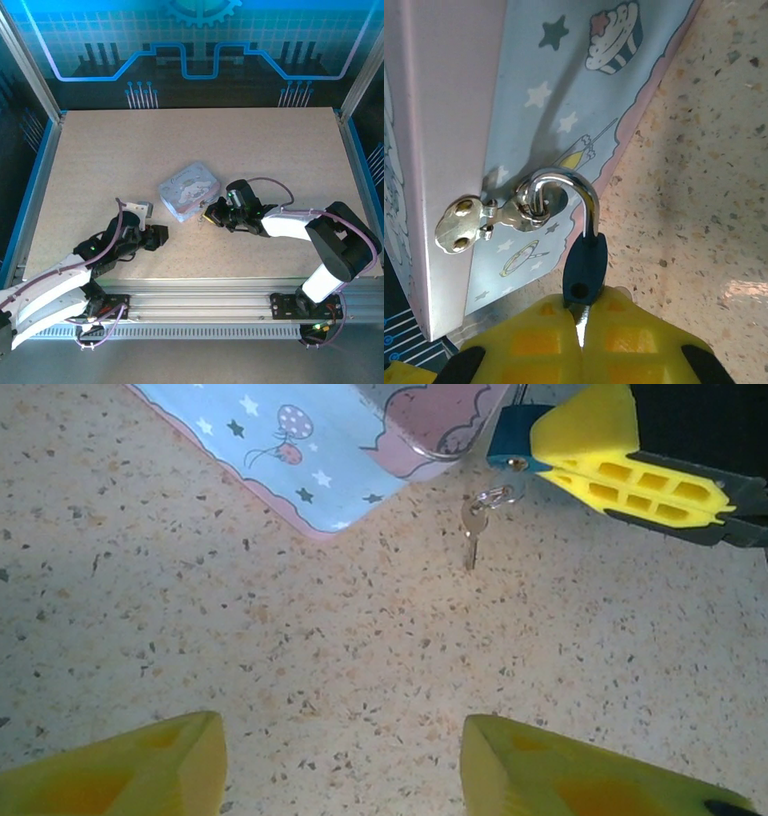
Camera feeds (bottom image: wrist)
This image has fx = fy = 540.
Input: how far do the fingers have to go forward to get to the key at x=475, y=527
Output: 0.146 m
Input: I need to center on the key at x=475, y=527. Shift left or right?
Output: Right
